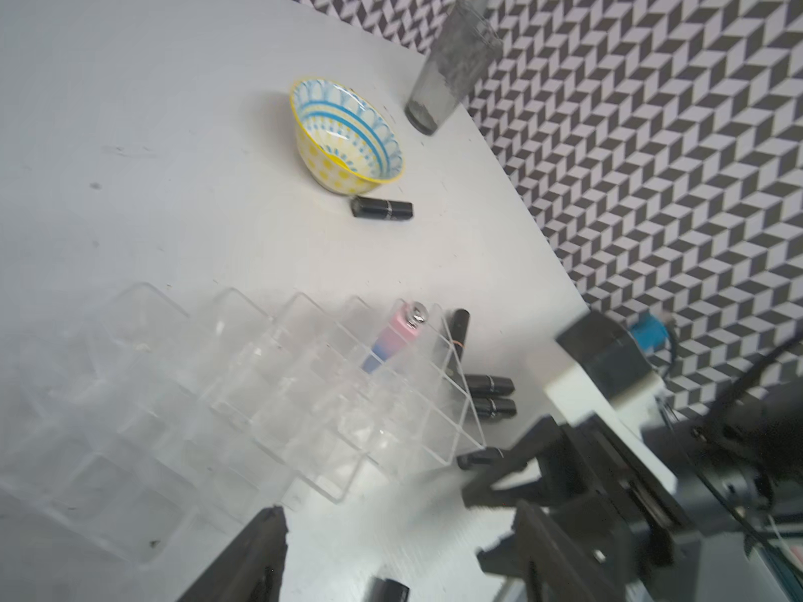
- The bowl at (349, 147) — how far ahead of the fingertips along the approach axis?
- Approximately 366 millimetres
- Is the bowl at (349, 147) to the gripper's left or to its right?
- Left
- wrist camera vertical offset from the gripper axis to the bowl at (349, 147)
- Up 83 millimetres
